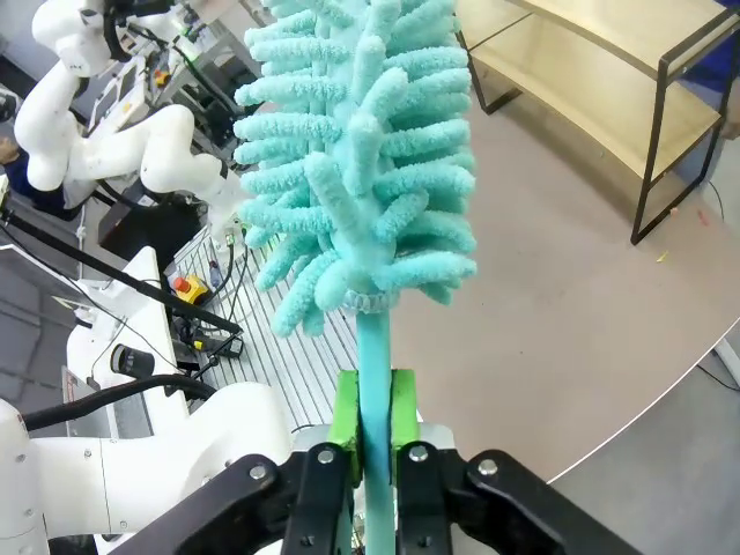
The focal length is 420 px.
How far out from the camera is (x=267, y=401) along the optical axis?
0.503m

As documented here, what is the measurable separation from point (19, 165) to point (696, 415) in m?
4.401

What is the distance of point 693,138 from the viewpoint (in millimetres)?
421

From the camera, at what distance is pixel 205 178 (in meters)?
0.985

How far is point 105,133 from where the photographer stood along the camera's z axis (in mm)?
2051

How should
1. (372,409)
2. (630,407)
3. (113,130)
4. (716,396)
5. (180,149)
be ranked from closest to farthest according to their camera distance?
(372,409) < (630,407) < (180,149) < (716,396) < (113,130)

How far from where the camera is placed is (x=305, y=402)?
2.896 ft

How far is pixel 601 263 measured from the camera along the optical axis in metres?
0.585

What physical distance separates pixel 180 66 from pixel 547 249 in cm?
222.2

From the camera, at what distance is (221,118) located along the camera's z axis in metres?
2.538

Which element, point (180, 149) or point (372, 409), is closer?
point (372, 409)

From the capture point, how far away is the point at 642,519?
1.009 m

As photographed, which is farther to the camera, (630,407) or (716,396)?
(716,396)

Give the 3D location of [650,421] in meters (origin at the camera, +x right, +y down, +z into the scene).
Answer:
(0.945, 0.456, 1.131)

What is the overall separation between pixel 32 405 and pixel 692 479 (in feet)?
12.179

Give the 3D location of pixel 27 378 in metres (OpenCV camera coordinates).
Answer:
(-2.591, 0.702, 2.342)

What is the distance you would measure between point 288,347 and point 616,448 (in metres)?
1.108
